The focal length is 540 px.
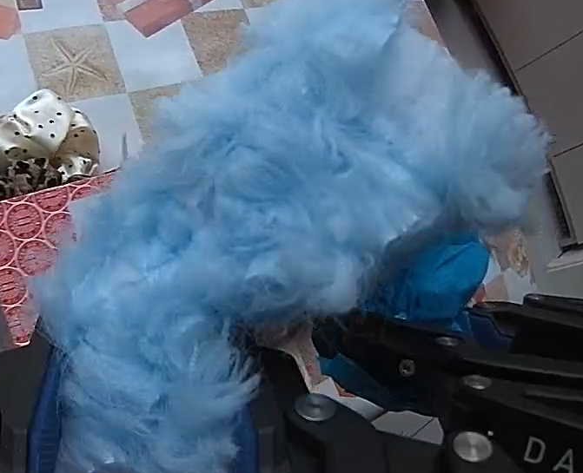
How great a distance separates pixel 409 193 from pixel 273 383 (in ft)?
0.129

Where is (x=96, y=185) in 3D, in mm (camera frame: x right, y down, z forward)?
(-73, -19, 190)

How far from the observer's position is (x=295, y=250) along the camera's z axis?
3.34 inches

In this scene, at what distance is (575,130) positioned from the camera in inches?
57.15

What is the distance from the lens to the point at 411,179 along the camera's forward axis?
0.087m

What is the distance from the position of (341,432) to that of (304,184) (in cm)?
4.0

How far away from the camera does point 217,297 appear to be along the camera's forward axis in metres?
0.086

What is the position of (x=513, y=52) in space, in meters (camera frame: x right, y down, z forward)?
(0.734, -0.538, 1.524)

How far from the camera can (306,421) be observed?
3.22 inches

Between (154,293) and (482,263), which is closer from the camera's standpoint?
(154,293)

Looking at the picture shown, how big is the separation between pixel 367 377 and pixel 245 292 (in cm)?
8.5

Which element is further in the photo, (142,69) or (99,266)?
(142,69)

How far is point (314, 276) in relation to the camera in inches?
3.35

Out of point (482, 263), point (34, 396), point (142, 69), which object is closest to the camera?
point (34, 396)

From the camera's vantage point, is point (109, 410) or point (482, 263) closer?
point (109, 410)

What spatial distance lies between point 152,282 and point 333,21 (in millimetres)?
55

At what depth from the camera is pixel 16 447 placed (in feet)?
0.222

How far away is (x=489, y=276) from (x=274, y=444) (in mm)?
492

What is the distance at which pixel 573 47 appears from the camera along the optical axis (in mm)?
1345

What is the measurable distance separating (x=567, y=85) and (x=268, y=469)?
1653 mm

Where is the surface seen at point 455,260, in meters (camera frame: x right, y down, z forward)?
(0.051, 0.008, 0.158)

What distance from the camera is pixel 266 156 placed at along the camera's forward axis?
86mm

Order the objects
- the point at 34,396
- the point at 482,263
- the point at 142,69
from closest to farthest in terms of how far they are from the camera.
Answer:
the point at 34,396 → the point at 482,263 → the point at 142,69
